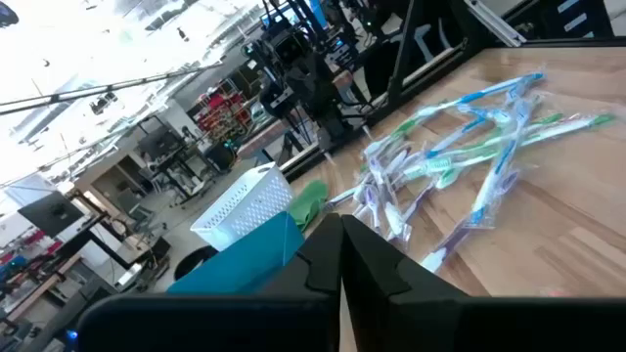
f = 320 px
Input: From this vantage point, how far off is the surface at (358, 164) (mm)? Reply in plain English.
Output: The distance between the lens and the surface at (358, 164) is 621 millimetres.
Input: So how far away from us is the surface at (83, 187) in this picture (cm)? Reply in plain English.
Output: The surface at (83, 187) sits 448.2 centimetres from the camera.
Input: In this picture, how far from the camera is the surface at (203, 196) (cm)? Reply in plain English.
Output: Measured from the camera, the surface at (203, 196) is 495.5 centimetres away.
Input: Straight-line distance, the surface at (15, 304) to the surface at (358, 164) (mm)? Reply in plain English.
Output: The surface at (358, 164) lies at a distance from the surface at (15, 304) of about 3823 millimetres.
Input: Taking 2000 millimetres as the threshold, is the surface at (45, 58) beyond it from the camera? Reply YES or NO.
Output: YES
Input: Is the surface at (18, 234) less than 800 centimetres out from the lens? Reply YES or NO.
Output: YES
